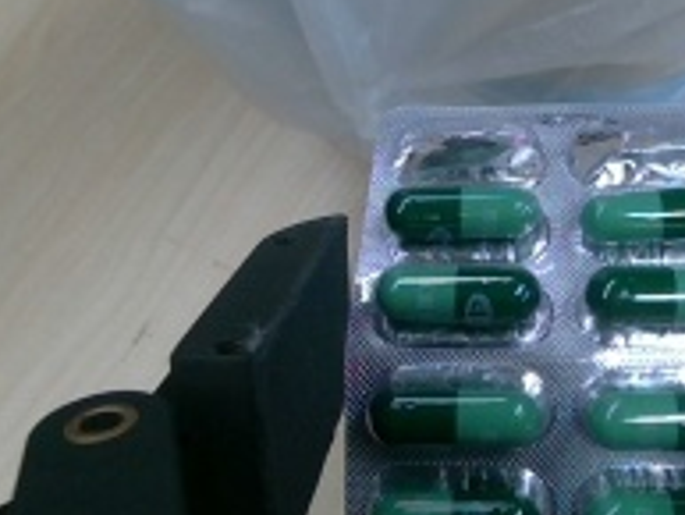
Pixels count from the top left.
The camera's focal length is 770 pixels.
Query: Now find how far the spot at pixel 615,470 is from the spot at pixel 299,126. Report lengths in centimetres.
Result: around 19.0 centimetres
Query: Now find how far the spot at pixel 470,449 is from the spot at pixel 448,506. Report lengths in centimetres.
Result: around 0.6 centimetres
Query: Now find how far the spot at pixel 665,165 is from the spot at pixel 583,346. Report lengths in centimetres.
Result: around 2.7 centimetres
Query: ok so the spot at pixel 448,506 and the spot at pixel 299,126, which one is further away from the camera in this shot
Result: the spot at pixel 299,126
